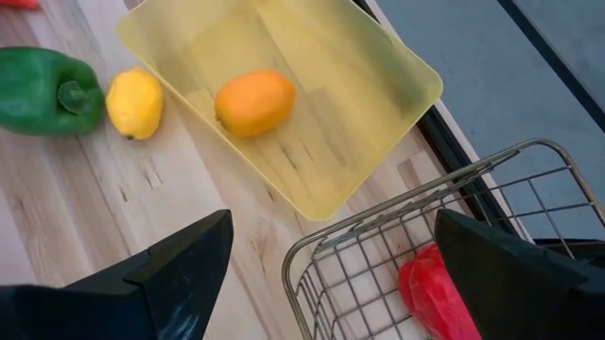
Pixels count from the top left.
State the gripper-frame displacement from the fingertips to the yellow tray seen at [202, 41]. (in cm) Left by 13.0 cm / up by 7.4 cm / forward by 28.0 cm.
gripper pushed 40 cm where it points... still short of the green pepper seen at [51, 93]? No.
remaining end effector advance to the red toy pepper seen at [427, 288] in cm? 10.1 cm.
Distance and direction, both horizontal and vertical, from the gripper's aim to the red toy pepper seen at [427, 288] in cm? Right by 8.6 cm / down by 11.8 cm.
Which way is the green pepper seen at [51, 93], left or right of the gripper jaws? Left.
How much up or down, in tool terms, separates the jaws' aim from the green pepper seen at [51, 93] in cm? Up by 3.0 cm.
